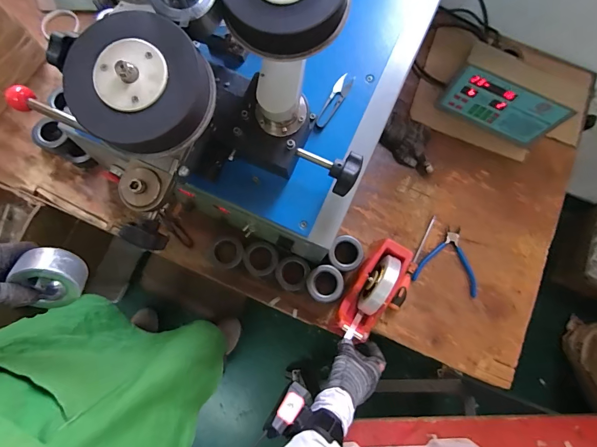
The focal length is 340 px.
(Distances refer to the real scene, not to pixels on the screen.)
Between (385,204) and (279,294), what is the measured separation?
302 mm

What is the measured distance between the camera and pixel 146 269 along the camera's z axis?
1.324 metres

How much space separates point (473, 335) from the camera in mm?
701

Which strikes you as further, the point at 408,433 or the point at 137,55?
the point at 408,433

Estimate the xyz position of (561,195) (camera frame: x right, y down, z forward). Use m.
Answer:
(0.581, -0.063, 0.761)

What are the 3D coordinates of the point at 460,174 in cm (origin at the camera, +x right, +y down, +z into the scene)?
(36.5, -11.0, 77.8)

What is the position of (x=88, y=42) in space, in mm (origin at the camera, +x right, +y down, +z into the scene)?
(-204, -177, 336)

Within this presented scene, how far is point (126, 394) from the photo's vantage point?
46.7cm

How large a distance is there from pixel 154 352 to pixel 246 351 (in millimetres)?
672

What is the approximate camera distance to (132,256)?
4.189 feet

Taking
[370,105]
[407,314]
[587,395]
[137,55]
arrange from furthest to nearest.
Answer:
1. [587,395]
2. [407,314]
3. [370,105]
4. [137,55]

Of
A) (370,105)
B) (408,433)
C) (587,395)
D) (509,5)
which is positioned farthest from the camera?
(587,395)

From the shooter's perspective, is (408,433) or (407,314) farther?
(407,314)

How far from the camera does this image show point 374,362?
0.540 metres

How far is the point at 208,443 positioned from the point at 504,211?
120.2cm

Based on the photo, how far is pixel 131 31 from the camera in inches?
13.18

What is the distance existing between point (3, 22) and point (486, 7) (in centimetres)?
105.0

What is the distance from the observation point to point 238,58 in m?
0.563

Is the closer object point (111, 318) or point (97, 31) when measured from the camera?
point (97, 31)

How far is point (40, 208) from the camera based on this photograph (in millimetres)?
720

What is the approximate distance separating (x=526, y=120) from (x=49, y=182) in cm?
100.9

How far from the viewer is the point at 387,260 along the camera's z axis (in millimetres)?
625

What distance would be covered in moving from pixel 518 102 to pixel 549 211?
25.2 cm
